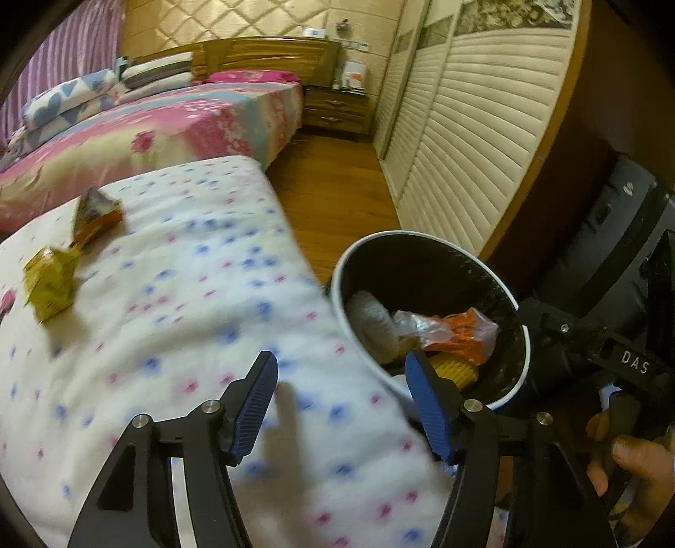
Camera-to-spot at column 467, row 207 range?
653mm.

is the camera less than 100mm away from the spot at column 429, row 323
Yes or no?
no

At what distance from the camera does the spot at column 168, row 135 appear?
It's roughly 414mm from the lens.

Is the distance from the camera to the spot at column 226, row 403 smaller than the distance from the camera to the spot at column 345, row 83? Yes or no?
yes

What's the range from the camera to the spot at column 526, row 288?
Depth: 526mm.

Less than 300mm between the lens and the spot at column 215, row 320? Yes or no?
yes

Could you work out the distance between the spot at column 345, row 83 and the spot at column 226, row 403?
Around 2487mm.

